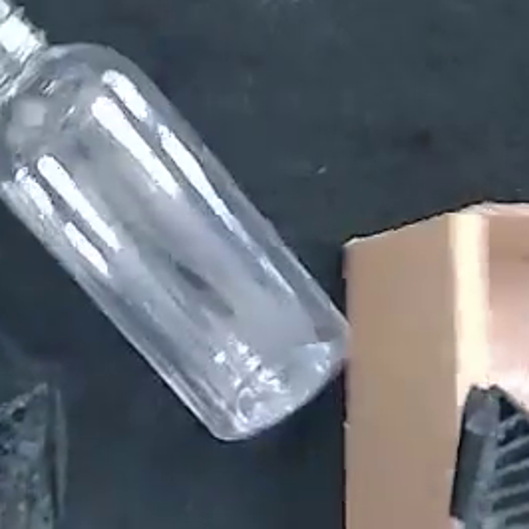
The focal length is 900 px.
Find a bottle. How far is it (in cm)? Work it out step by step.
Pixel: (94, 160)
Edge pixels: (69, 271), (206, 149)
Size in pixels = √((206 − 69)² + (271 − 149)²) = 183 px
Real size ≈ 4.3 cm
Depth = focal length × real size / size in pixels = 900 × 4.3 / 183 = 21.1 cm
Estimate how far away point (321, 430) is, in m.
0.248
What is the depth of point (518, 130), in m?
0.286
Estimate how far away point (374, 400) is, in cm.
23.1
